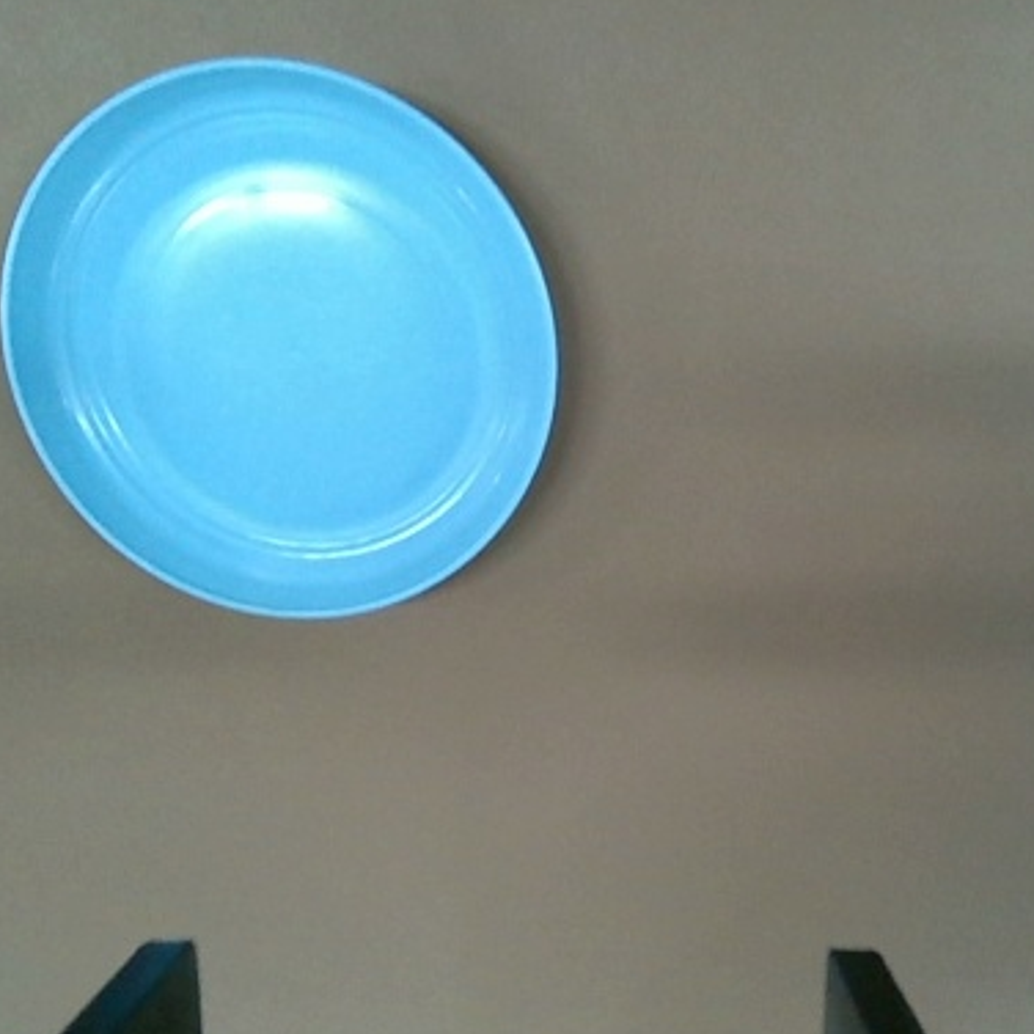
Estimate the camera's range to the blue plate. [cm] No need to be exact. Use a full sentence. The depth of the blue plate is 39 cm.
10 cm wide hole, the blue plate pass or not No
